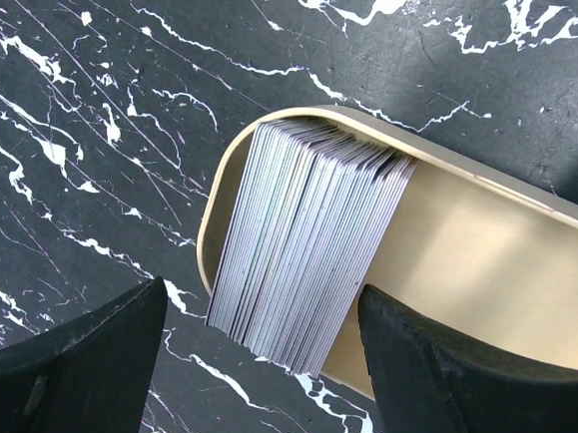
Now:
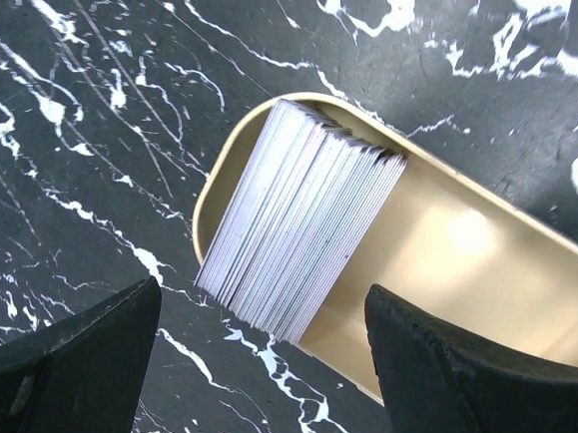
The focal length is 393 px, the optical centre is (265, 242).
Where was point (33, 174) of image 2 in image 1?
[48, 216]
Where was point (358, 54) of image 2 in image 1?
[351, 48]
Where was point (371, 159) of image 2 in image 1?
[369, 175]
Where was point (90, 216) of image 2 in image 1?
[107, 251]
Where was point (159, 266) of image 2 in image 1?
[180, 294]
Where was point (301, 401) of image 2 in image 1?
[343, 418]
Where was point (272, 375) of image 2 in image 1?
[308, 393]
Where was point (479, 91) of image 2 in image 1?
[497, 68]
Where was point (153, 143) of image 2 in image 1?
[154, 172]
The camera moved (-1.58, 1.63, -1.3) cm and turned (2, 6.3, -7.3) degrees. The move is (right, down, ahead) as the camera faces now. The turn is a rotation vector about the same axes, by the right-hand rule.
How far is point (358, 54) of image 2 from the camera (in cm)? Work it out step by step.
Match in image 1: (351, 48)
Lens distortion: small
Without the rotation = (351, 48) rotated by (-2, -6.3, 7.3) degrees = (328, 78)
Parallax in x = 328 - 358 = -30 px
Pixels from centre = 328 - 265 = 63 px
Depth = (focal length · move right - pixels from centre · move ahead) / parallax = (393 · (-1.58) - 63 · (-1.3)) / (-30) = (-620.94 - (-81.9)) / (-30) = -539.04 / (-30) = 18.0 cm
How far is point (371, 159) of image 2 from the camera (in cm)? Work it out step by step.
Match in image 1: (369, 175)
Lens distortion: small
Without the rotation = (369, 175) rotated by (-2, -6.3, 7.3) degrees = (330, 201)
Parallax in y = 201 - 159 = 42 px
Pixels from centre = 201 - 242 = -41 px
Depth = (focal length · move down - pixels from centre · move ahead) / parallax = (393 · 1.63 - (-41) · (-1.3)) / 42 = (640.59 - 53.3) / 42 = 587.29 / 42 = 14.0 cm
